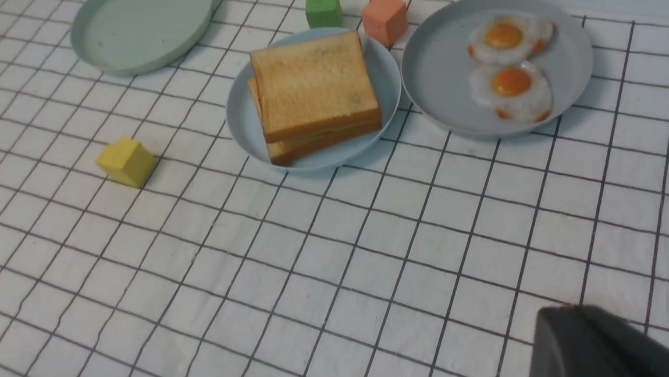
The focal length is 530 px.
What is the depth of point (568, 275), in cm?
43.2
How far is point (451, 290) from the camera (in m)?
0.45
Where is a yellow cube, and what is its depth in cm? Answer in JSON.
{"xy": [125, 161], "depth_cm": 53.7}
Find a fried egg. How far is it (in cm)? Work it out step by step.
Pixel: (508, 38)
Edge pixels: (469, 39), (549, 41)
Size in the image = √((549 − 469)² + (41 − 39)²) = 80 px
Actual size ≈ 8.1 cm
Distance = focal length × actual size ÷ size in the image = 530 × 8.1 ÷ 80 = 53.7 cm
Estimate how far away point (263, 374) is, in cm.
44.1
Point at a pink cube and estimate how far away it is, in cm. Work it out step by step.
Pixel: (384, 31)
Edge pixels: (363, 23), (408, 23)
Size in the image = 408 − 363 = 45 px
Actual size ≈ 5.0 cm
Distance = focal length × actual size ÷ size in the image = 530 × 5.0 ÷ 45 = 58.9 cm
